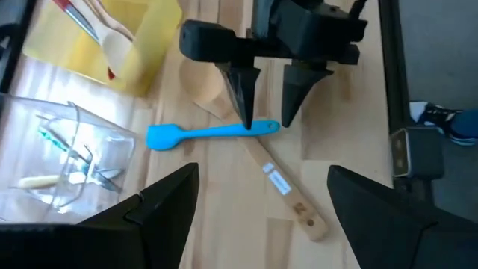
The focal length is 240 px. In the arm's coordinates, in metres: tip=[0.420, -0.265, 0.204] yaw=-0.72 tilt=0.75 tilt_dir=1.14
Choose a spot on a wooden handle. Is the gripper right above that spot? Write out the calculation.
Wooden handle: pixel (309, 219)
Spot straight below the gripper: (292, 208)
Gap right in the picture ≈ 0.018 m
Gap up in the picture ≈ -0.012 m
Picture right, in the arm's axes = (cos(yaw), sin(yaw)) = (cos(-0.72), sin(-0.72)) = (0.752, -0.659)
Picture up, in the arm's axes = (-sin(yaw), cos(yaw)) = (0.659, 0.752)
Move = gap right × picture right + gap up × picture up = 0.018 × (0.752, -0.659) + (-0.012) × (0.659, 0.752) = (0.006, -0.021) m
New position = tip + move = (0.420, -0.265) + (0.006, -0.021) = (0.426, -0.286) m
Length of the move = √(0.006² + (-0.021)²) = 0.022 m
Lined up (within 0.02 m)? 0.022 ≥ 0.02, so no
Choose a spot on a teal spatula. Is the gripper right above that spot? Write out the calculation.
Teal spatula: pixel (166, 134)
Spot straight below the gripper: (292, 208)
Gap right in the picture ≈ -0.172 m
Gap up in the picture ≈ 0.107 m
Picture right, in the arm's axes = (cos(yaw), sin(yaw)) = (cos(-0.72), sin(-0.72)) = (0.752, -0.659)
Picture up, in the arm's axes = (-sin(yaw), cos(yaw)) = (0.659, 0.752)
Move = gap right × picture right + gap up × picture up = -0.172 × (0.752, -0.659) + 0.107 × (0.659, 0.752) = (-0.059, 0.194) m
New position = tip + move = (0.420, -0.265) + (-0.059, 0.194) = (0.361, -0.071) m
Length of the move = √((-0.059)² + 0.194²) = 0.203 m
Lined up (within 0.02 m)? 0.203 ≥ 0.02, so no
